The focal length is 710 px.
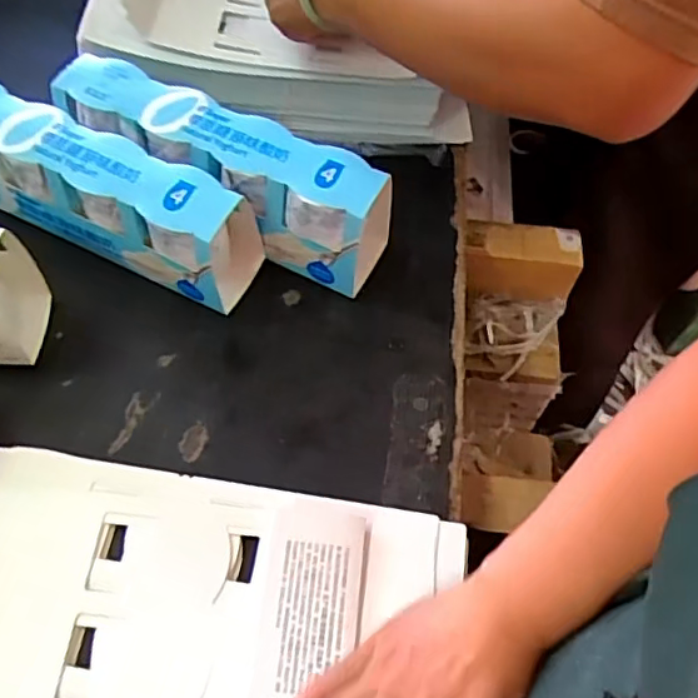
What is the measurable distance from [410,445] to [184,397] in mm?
172

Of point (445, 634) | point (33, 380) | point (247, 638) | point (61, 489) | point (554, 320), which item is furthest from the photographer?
point (554, 320)

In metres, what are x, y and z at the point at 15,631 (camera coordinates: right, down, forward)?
(-0.206, 0.174, 0.437)

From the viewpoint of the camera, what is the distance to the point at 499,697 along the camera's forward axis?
0.38m

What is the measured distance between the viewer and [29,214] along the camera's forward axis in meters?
0.57

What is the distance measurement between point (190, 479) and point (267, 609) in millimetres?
104

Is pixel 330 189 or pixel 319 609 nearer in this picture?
pixel 319 609

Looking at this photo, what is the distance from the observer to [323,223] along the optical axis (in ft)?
1.67

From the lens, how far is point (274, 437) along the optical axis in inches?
20.14

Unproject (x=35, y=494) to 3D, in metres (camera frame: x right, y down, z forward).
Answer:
(-0.212, 0.099, 0.477)

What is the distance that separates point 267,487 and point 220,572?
63 millimetres

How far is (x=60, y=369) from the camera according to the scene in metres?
0.53

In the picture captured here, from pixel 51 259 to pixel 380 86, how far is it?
0.32 meters

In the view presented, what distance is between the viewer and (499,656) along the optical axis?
1.254ft

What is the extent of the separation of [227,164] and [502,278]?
0.964 feet

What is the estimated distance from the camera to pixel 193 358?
54.2 cm

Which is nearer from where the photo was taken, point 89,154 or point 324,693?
point 324,693

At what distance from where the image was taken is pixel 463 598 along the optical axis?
0.41 m

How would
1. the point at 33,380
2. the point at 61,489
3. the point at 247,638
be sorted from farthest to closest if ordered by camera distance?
the point at 33,380 → the point at 61,489 → the point at 247,638

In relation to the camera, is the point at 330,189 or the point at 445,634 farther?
the point at 330,189

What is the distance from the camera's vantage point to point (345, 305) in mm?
568

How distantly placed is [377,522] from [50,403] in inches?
10.01

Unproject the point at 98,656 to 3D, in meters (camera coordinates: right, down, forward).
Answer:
(-0.154, 0.188, 0.432)
